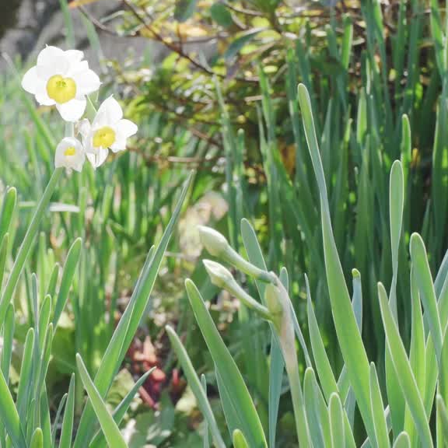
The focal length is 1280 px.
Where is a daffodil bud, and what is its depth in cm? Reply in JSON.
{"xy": [235, 288], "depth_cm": 51.1}
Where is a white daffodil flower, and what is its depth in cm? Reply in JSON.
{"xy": [61, 82], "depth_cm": 64.6}
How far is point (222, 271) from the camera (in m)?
0.513
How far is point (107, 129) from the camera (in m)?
0.651
